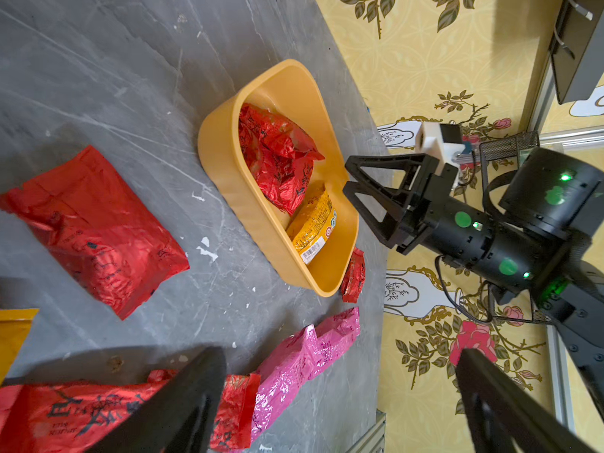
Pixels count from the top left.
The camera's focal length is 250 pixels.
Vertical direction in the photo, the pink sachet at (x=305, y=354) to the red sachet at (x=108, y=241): up.
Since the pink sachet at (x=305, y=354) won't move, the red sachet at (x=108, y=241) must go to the right in the image to meet it.
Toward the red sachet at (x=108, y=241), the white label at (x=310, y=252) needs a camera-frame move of 101 millimeters left, 31 millimeters up and 202 millimeters back.
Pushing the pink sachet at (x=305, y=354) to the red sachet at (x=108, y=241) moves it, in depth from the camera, closer
